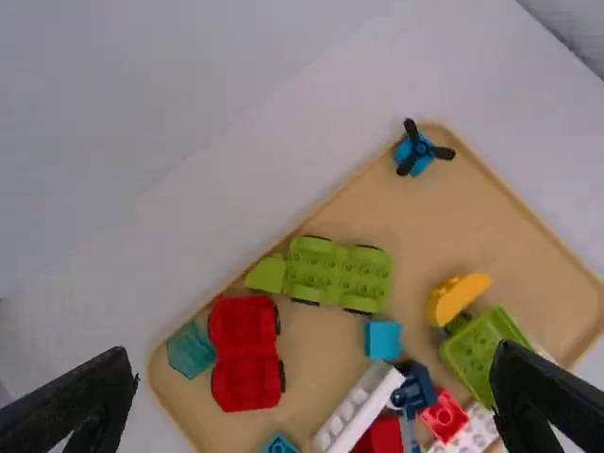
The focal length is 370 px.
Question: What's the camera's distance to the green tub block at (483,347) (inches)? Digits only.
Answer: 12.7

Question: Can you tell if the spot at (553,295) is more than 10 inches away from the camera? Reply YES or NO.
Answer: YES

Question: Not the pixel distance, the real one: how far is the yellow rounded block at (458,297) from the spot at (348,297) (inches)? Digits only.
Answer: 3.8

Question: Estimate the camera's range to the yellow rounded block at (458,297). Report lengths in inches. Digits only.
Answer: 12.8

